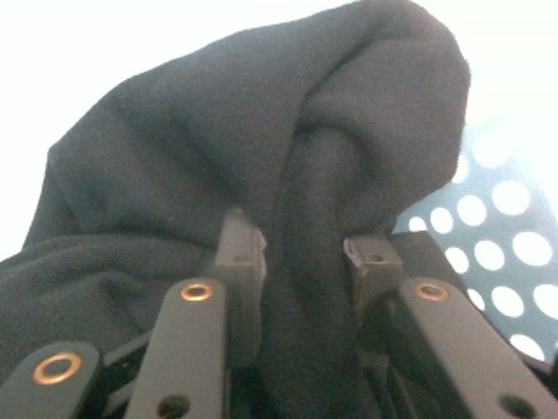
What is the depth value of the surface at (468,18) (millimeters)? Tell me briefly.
In this image, the depth of the surface at (468,18) is roughly 213 mm.

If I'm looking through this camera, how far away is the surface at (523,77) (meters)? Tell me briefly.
The surface at (523,77) lies at roughly 0.212 m from the camera.

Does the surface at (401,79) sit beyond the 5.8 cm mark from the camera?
Yes.

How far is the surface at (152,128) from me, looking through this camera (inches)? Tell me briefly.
The surface at (152,128) sits 3.8 in from the camera.

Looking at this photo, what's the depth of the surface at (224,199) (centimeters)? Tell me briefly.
The distance from the camera to the surface at (224,199) is 9.8 cm.

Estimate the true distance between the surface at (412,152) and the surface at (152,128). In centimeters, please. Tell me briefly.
The real-world distance between the surface at (412,152) and the surface at (152,128) is approximately 6.5 cm.

